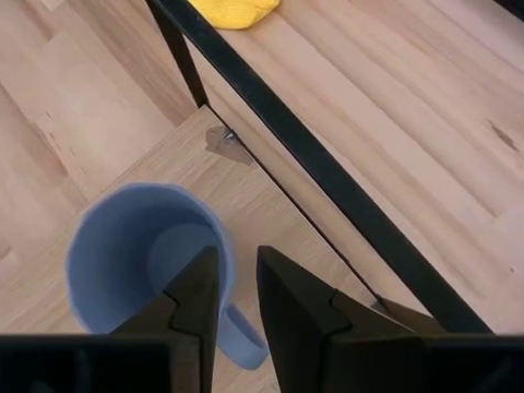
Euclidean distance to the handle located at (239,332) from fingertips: 8.3 centimetres
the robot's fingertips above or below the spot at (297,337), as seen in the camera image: above
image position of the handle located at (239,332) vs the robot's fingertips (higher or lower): lower
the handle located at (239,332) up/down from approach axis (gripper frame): 6.9 centimetres down
